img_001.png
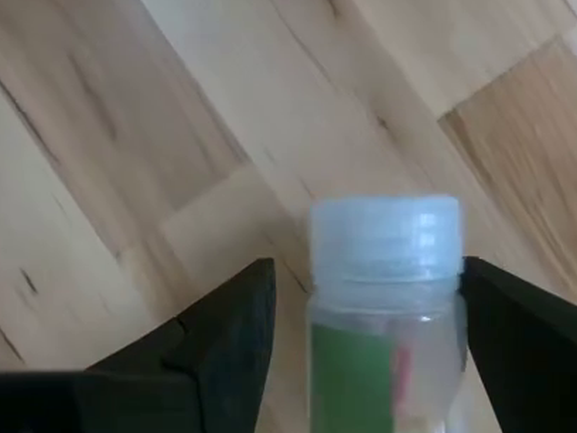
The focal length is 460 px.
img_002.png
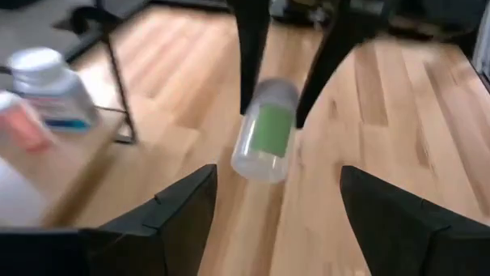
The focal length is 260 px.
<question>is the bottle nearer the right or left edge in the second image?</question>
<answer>left</answer>
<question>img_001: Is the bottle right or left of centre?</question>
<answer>right</answer>
